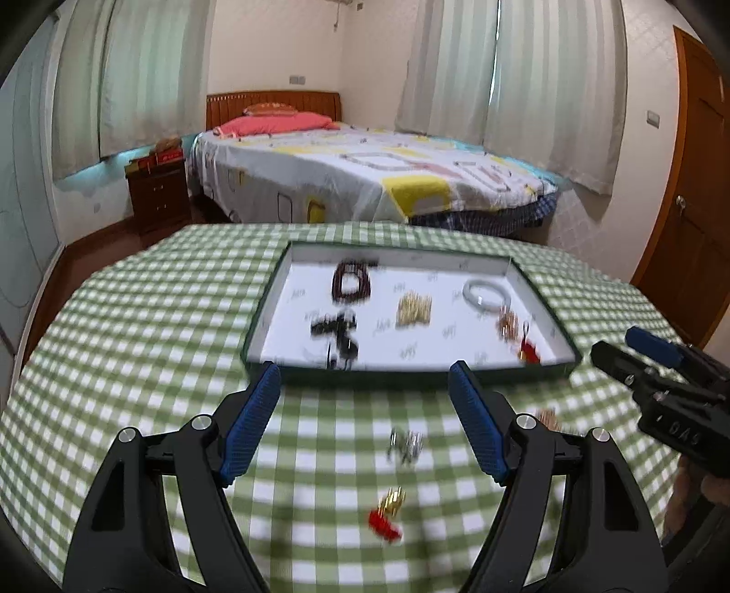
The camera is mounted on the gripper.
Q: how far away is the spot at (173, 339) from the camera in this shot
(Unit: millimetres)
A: About 247 mm
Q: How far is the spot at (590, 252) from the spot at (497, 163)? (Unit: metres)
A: About 0.813 m
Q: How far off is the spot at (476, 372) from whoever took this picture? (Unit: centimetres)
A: About 21.4 cm
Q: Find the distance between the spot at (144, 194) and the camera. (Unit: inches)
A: About 54.8 in
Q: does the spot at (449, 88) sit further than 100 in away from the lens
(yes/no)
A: No
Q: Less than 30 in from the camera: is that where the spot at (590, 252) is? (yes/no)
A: No
